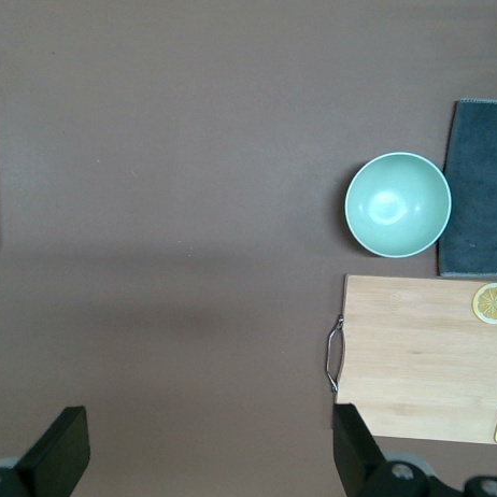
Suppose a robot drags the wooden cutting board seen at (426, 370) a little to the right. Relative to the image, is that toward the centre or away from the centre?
away from the centre

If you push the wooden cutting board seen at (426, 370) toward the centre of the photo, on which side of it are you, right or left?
right

